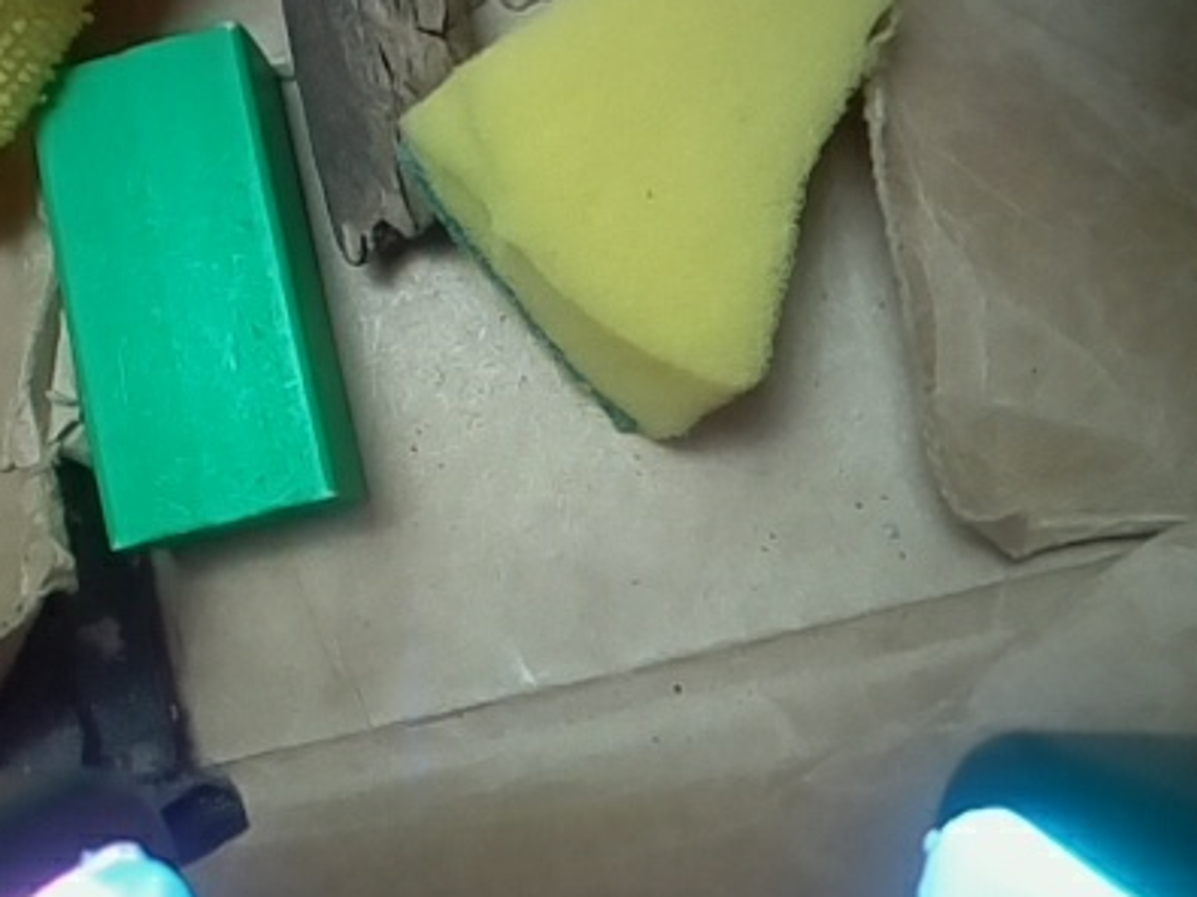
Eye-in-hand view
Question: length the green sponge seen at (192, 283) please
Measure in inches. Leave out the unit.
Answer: 2.4

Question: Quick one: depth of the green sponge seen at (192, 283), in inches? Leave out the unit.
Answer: 4.7

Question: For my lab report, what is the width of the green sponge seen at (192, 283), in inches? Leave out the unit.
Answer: 1.2

